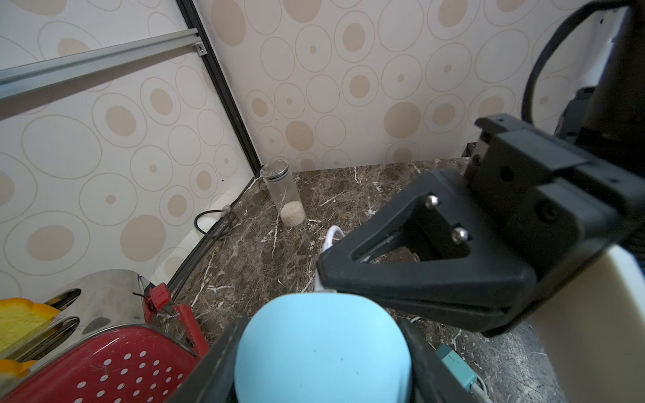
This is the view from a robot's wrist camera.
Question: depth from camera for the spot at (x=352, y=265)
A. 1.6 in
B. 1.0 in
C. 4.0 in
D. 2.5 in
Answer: C.

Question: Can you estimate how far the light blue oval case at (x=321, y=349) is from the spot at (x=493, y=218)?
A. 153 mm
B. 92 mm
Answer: B.

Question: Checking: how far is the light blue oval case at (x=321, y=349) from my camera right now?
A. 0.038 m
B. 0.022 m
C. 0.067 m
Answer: C.

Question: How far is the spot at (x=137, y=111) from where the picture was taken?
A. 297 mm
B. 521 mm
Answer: B.

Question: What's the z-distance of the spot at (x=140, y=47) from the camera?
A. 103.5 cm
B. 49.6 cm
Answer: B.

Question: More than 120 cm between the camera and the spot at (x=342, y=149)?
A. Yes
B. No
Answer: B.

